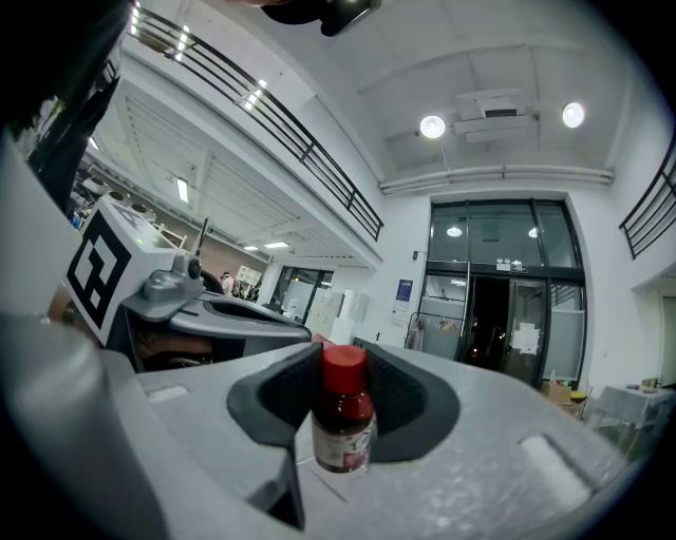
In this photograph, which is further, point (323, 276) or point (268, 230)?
point (323, 276)

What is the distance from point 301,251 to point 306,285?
122.3 cm

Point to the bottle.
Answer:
(343, 428)

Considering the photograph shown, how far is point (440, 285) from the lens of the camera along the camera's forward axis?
3.304m

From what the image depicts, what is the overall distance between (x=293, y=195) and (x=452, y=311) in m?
3.720

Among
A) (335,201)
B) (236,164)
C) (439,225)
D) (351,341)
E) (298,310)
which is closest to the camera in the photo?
(236,164)

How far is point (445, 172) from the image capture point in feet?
10.833

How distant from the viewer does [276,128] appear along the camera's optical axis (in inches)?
80.80

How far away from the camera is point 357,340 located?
3322mm

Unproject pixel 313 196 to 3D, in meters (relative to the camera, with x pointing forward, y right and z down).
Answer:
(2.346, -0.466, -1.085)

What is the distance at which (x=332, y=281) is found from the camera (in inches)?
188.09

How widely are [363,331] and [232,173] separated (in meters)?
4.174

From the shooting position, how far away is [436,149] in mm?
3605

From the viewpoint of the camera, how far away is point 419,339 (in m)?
2.791

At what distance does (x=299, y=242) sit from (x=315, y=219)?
2.195 meters

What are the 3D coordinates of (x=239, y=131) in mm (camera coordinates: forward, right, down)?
(1403, -1282, -1668)

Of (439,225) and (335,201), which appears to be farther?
(439,225)

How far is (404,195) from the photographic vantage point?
4.476 m
